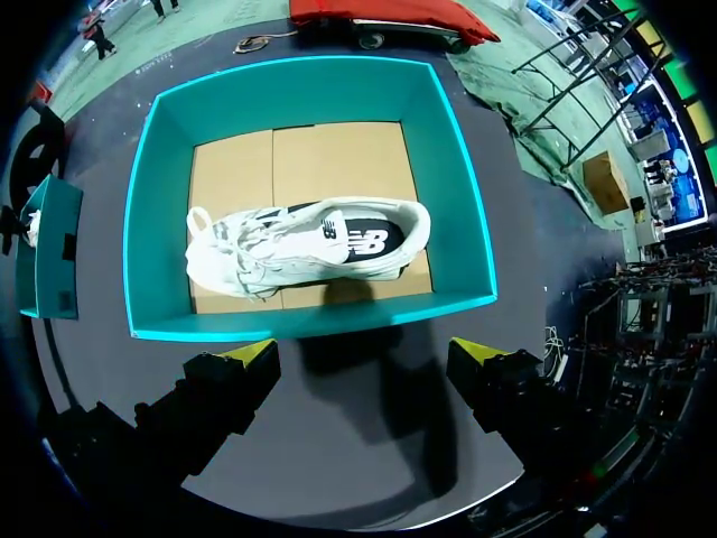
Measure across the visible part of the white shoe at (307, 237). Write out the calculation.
Physical size ≈ 7.5 cm
Edge pixels: (305, 205), (310, 282)
Apparent size = sqrt((310 - 305)^2 + (282 - 205)^2) = 77 px
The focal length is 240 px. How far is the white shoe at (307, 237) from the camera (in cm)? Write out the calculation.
Distance = focal length * physical size / apparent size = 240 * 7.5 / 77 = 23.4 cm
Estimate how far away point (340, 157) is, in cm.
33.2
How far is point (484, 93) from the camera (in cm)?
141.2
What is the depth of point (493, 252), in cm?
36.7
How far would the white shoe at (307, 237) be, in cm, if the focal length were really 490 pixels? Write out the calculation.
Distance = focal length * physical size / apparent size = 490 * 7.5 / 77 = 47.7 cm
